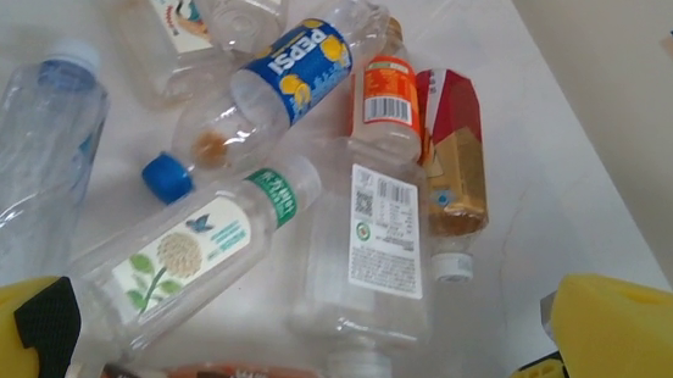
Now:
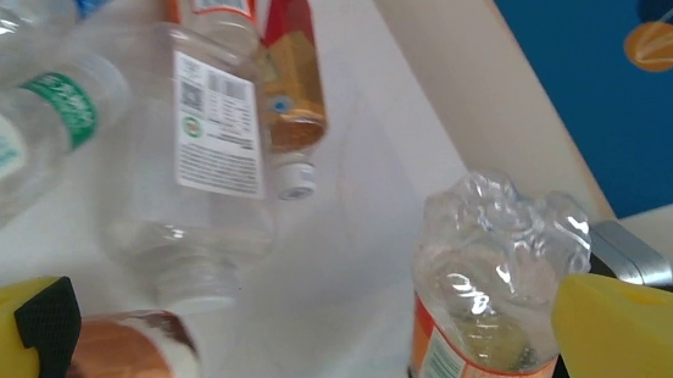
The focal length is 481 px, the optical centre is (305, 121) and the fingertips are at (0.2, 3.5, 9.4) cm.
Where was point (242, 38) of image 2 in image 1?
[406, 147]
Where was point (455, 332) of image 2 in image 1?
out of view
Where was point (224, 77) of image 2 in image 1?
[392, 183]
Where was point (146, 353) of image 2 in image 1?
out of view
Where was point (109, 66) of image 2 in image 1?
[306, 162]
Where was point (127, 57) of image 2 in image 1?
[319, 156]
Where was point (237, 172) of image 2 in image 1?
[398, 272]
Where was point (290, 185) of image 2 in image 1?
[448, 273]
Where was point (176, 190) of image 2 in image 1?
[347, 288]
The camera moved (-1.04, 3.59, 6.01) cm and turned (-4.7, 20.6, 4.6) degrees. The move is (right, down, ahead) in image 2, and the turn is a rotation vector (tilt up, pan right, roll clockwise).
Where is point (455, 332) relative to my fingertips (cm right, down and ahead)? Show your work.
In image 1: out of view, so can't triangulate
Depth by eye ≈ 16.4 cm
Right of the camera = (x - centre x) × depth / focal length = (455 - 305) × 16.4 / 481 = 5.1 cm
Down from the camera = (y - centre y) × depth / focal length = (332 - 121) × 16.4 / 481 = 7.2 cm
From the fingertips = (right, down, depth) - fingertips = (5.1, 7.2, 16.4) - (0.2, 3.5, 9.4) = (4.9, 3.7, 7.0) cm
Would closing now pinch that exact spot? no
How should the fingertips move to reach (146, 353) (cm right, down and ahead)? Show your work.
In image 1: out of view, so can't triangulate
Depth by eye ≈ 18.3 cm
Right of the camera = (x - centre x) × depth / focal length = (146 - 305) × 18.3 / 481 = -6.0 cm
Down from the camera = (y - centre y) × depth / focal length = (353 - 121) × 18.3 / 481 = 8.8 cm
From the fingertips = (right, down, depth) - fingertips = (-6.0, 8.8, 18.3) - (0.2, 3.5, 9.4) = (-6.2, 5.3, 8.9) cm
Would closing now pinch that exact spot? no
